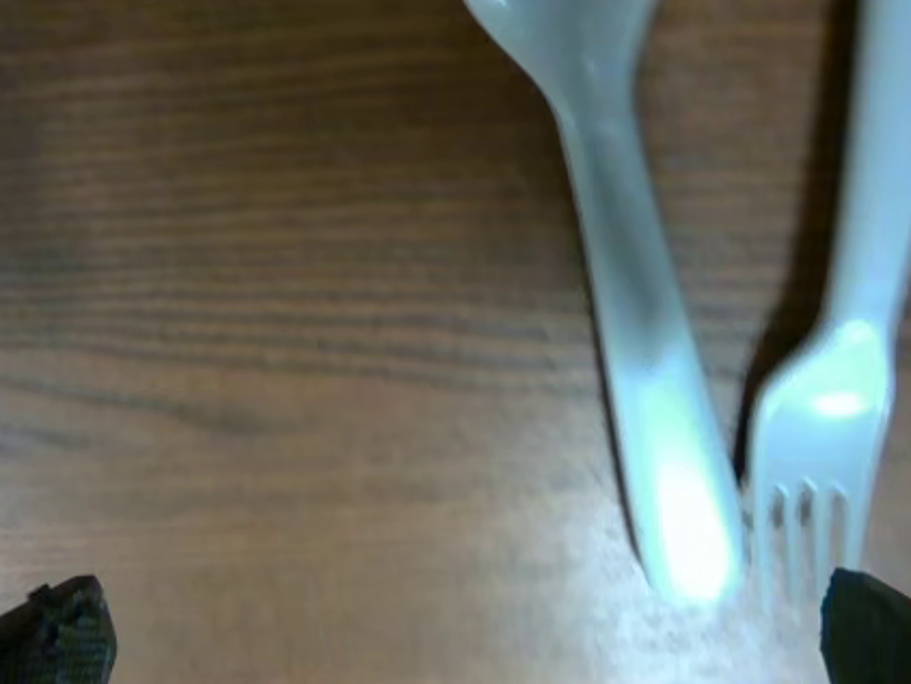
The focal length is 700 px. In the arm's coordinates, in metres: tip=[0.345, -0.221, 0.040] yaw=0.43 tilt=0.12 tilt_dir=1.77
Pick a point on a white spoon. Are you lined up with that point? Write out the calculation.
White spoon: pixel (568, 20)
Going straight down, the gripper lands at: (442, 460)
Gap right in the image ≈ 0.021 m
Gap up in the image ≈ 0.081 m
Image right, in the arm's axes = (cos(yaw), sin(yaw)) = (cos(0.43), sin(0.43)) = (0.909, 0.417)
Image up, in the arm's axes = (-sin(yaw), cos(yaw)) = (-0.417, 0.909)
Move = gap right · image right + gap up · image up = 0.021 · (0.909, 0.417) + 0.081 · (-0.417, 0.909) = (-0.015, 0.082) m
Goal = tip + move = (0.345, -0.221) + (-0.015, 0.082) = (0.330, -0.139) m
Length of the move = √((-0.015)² + 0.082²) = 0.083 m
Lined up (within 0.02 m)? 0.083 ≥ 0.02, so no
